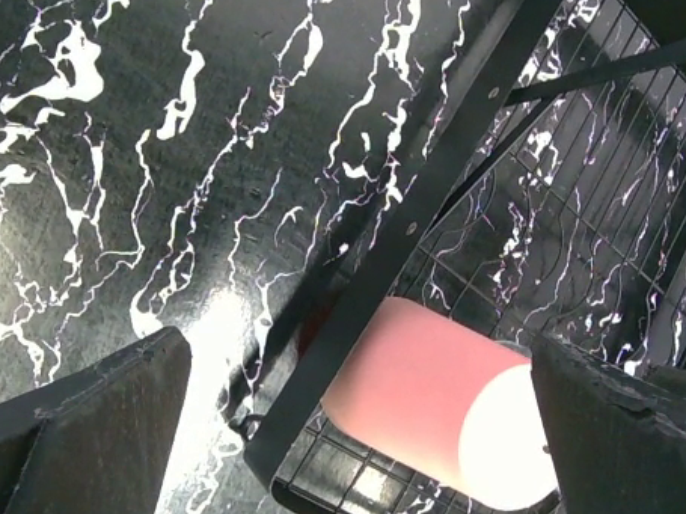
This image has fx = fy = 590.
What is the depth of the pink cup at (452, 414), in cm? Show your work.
Physical size ≈ 6.4 cm
Edges: (423, 473), (489, 341)
Apparent size = √((489 − 423)² + (473 − 341)²) = 148 px
Depth = focal length × physical size / apparent size = 590 × 6.4 / 148 = 25.5 cm
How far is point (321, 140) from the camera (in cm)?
35.4
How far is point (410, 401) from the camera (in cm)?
25.8
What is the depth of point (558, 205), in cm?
43.3
